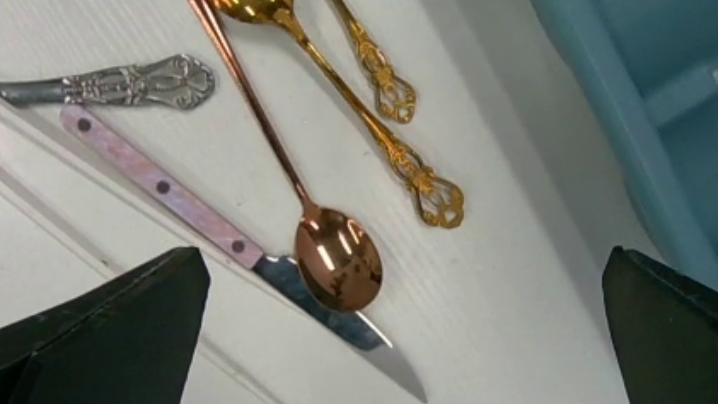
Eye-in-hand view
<question>If the image were rotated by four quarter turns, would the pink-handled knife seen at column 159, row 181 sit on the left or right?</question>
<answer>left</answer>
<question>If this photo were flipped horizontally, left to right, would the copper spoon seen at column 340, row 258 be on the right or left side of the pink-handled knife seen at column 159, row 181?</question>
<answer>left</answer>
<question>Always grabbing the leftmost remaining item in view, which of the silver-handled knife seen at column 116, row 84 or the copper spoon seen at column 340, row 258 gets picked second?</question>
<answer>the copper spoon</answer>
<question>Taking the top-left corner as the origin, which would have the minimum y pixel coordinate, the silver-handled knife seen at column 116, row 84 or the copper spoon seen at column 340, row 258?</question>
<answer>the silver-handled knife</answer>
<question>Splitting the image down the middle, would the right piece hold less or more of the silver-handled knife seen at column 116, row 84 than the left piece?</question>
<answer>less</answer>
